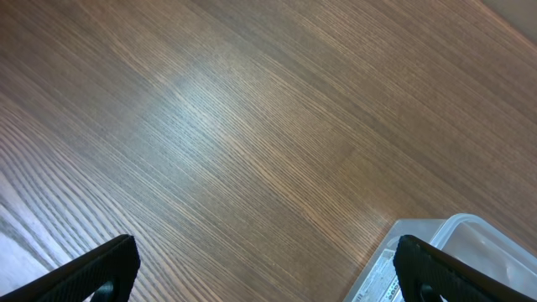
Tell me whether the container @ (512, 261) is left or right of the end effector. Right
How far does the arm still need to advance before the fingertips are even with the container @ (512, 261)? 15.8 centimeters
